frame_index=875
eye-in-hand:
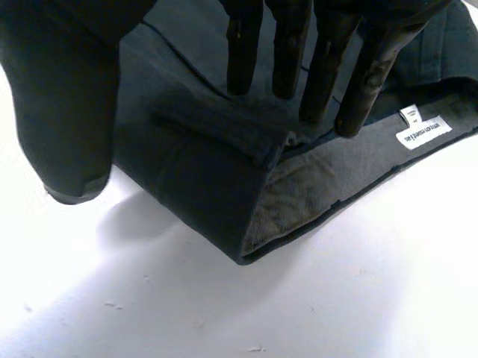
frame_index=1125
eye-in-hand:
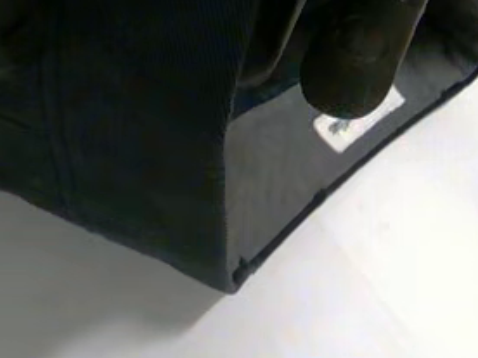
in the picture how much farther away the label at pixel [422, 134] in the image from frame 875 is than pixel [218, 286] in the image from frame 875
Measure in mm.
Around 93 mm.
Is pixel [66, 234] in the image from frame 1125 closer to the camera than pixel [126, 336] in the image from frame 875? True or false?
False.
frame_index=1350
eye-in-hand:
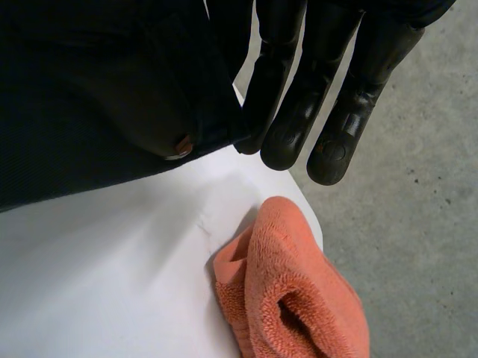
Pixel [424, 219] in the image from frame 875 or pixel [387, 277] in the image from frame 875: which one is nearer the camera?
Pixel [387, 277] in the image from frame 875.
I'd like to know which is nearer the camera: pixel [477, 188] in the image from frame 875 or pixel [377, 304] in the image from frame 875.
Pixel [377, 304] in the image from frame 875.
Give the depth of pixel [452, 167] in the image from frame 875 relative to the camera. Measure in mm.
Around 226 mm.
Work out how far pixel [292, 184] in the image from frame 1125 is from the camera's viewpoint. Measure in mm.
Around 255 mm.
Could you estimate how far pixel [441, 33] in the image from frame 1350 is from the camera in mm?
Around 481 mm.
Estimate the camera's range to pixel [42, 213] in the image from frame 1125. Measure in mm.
Around 187 mm.
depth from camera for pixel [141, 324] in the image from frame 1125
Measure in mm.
Around 192 mm.
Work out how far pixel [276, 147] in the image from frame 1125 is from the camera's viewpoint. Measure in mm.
Around 257 mm.
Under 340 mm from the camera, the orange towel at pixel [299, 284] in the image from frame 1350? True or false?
True.
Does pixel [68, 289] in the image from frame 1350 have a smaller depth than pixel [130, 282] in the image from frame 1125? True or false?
True.
